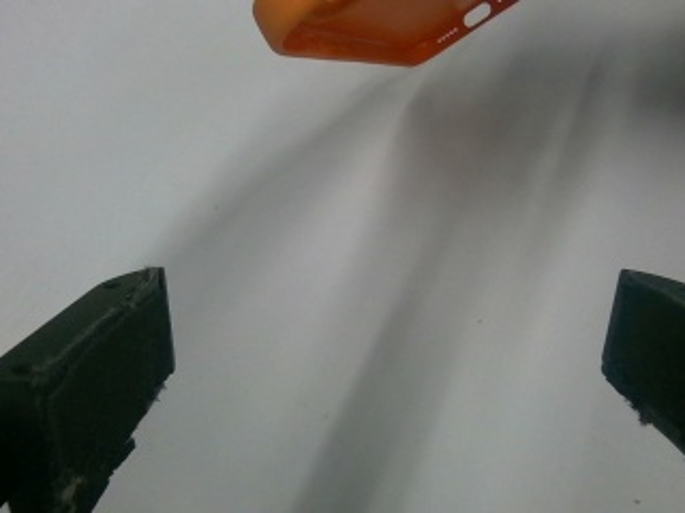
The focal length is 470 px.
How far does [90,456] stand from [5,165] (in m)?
0.21

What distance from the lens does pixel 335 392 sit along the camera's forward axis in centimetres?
17.8

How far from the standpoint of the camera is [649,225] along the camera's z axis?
0.22 metres

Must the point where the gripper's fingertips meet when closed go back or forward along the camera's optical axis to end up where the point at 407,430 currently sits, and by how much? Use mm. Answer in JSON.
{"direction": "forward", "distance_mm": 59}

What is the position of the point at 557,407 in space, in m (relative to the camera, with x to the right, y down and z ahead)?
(0.084, 0.059, 0.179)

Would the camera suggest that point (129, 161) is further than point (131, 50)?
No

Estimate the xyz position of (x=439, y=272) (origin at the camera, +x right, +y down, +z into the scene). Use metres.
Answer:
(0.043, 0.007, 0.203)

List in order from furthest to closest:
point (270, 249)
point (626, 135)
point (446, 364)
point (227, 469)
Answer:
point (626, 135) > point (270, 249) > point (446, 364) > point (227, 469)

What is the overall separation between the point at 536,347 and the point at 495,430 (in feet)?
0.13

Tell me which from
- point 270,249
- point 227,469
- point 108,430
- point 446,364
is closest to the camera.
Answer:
point 108,430

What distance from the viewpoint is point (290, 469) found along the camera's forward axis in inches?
6.48

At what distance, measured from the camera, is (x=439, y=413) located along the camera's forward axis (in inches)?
6.91

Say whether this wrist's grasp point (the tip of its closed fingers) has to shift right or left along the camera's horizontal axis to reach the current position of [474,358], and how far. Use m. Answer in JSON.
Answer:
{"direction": "right", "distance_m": 0.042}

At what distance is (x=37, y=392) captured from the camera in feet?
0.19

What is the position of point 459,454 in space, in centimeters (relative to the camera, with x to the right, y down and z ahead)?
(4.3, 7.3, 16.9)

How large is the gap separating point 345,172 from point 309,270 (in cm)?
5.6

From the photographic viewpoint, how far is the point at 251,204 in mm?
216

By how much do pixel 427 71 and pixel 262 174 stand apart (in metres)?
0.12

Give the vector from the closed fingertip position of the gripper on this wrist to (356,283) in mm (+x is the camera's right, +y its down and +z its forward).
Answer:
(-5, 4, 86)

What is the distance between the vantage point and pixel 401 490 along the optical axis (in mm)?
163

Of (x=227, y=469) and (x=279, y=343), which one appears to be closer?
(x=227, y=469)

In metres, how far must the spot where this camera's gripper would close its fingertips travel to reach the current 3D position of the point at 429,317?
0.09

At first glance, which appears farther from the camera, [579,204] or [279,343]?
[579,204]

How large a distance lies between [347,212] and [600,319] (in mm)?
119

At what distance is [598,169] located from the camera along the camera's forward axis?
0.23 meters

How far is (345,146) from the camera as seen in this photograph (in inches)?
9.21

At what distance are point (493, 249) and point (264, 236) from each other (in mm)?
103
